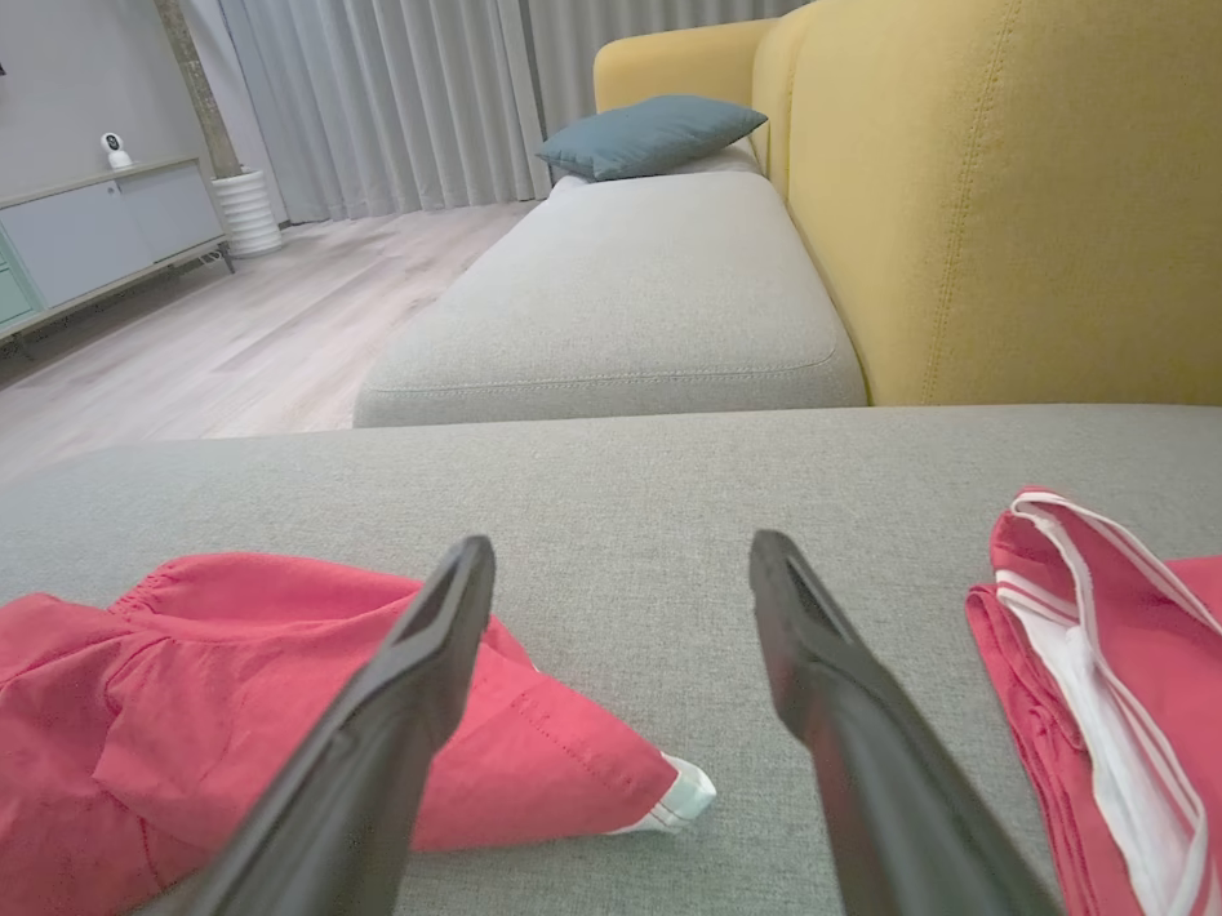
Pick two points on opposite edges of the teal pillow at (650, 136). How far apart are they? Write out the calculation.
Actual size ~ 52.3 cm
Edges: (552, 165), (748, 108)
Size in pixels = sqrt((748 - 552)**2 + (165 - 108)**2) = 204 px
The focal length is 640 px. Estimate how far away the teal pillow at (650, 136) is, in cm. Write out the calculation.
Depth = focal length * actual size / size in pixels = 640 * 52.3 / 204 = 164.1 cm
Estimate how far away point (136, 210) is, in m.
2.366
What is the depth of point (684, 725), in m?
0.243
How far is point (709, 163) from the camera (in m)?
1.621
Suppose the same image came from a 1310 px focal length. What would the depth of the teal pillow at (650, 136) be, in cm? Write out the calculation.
Depth = focal length * actual size / size in pixels = 1310 * 52.3 / 204 = 335.8 cm
